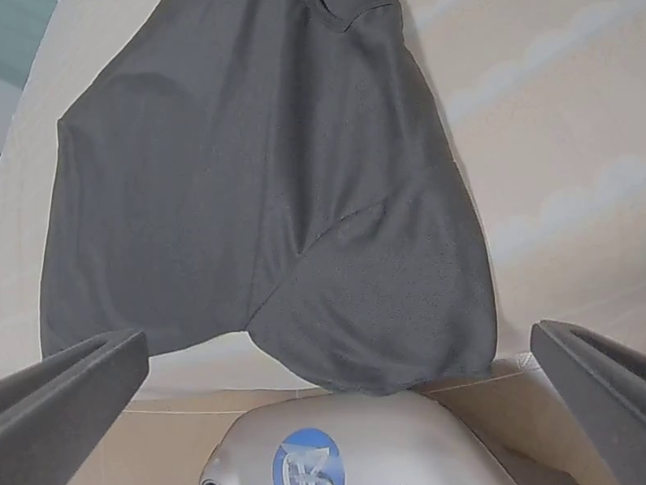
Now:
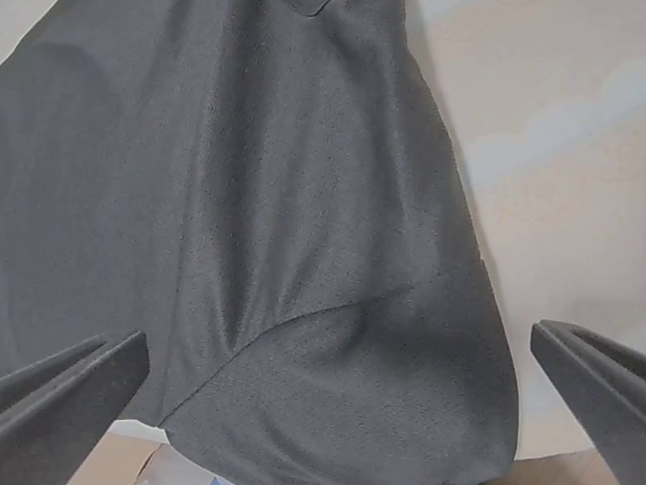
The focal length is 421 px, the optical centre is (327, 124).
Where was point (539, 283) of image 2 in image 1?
[491, 173]
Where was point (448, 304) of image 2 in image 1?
[434, 184]
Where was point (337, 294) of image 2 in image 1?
[369, 199]
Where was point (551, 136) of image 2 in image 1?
[494, 86]
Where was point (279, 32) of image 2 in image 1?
[321, 45]
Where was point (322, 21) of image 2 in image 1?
[349, 34]
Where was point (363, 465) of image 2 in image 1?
[393, 323]
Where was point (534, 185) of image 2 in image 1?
[485, 116]
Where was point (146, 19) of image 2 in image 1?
[217, 47]
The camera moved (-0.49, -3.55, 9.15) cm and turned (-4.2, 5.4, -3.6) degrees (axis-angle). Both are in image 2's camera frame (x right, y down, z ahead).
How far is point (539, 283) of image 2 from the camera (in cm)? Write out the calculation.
In image 1: (491, 173)
Lens distortion: too large to triangulate
Depth by eye ≈ 11.9 cm
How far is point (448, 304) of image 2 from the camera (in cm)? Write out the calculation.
In image 1: (434, 184)
Lens distortion: too large to triangulate
Depth by eye ≈ 12.2 cm
